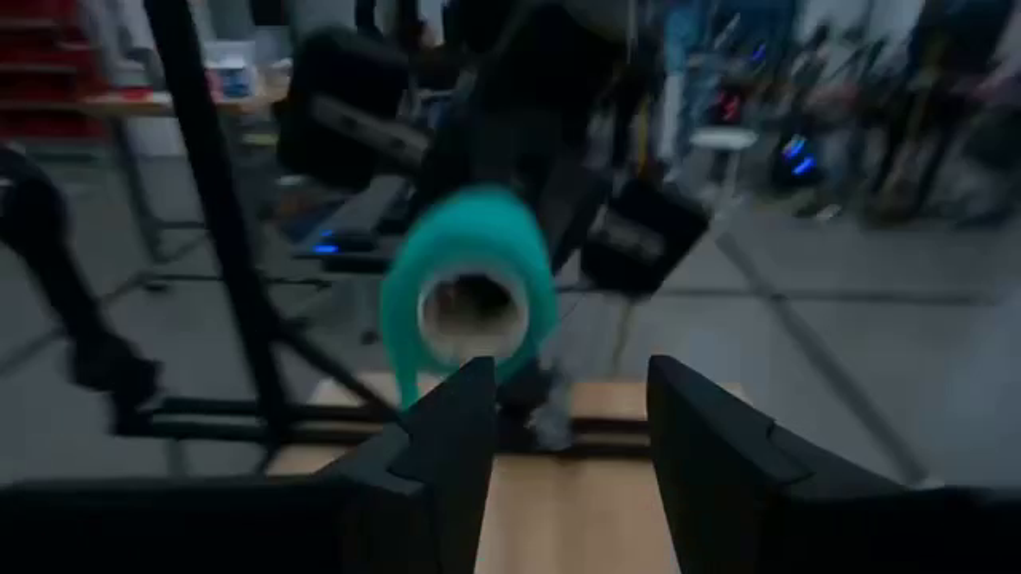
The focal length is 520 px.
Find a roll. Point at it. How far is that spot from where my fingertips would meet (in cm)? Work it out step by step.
Where the fingertips would meet: pixel (564, 377), depth ≈ 10.9 cm
Roll: pixel (469, 294), depth ≈ 14.7 cm
Forward = object depth − fingertip depth = 14.7 − 10.9 = 3.8 cm
Right of the fingertips ≈ -2.3 cm
Down from the fingertips ≈ -1.7 cm
Straight-line distance = √(forward² + right² + down²) = √(3.8² + (-2.3)² + (-1.7)²) = 4.8 cm
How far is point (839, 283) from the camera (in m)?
2.895
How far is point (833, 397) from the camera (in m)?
2.049
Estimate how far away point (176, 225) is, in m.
2.934
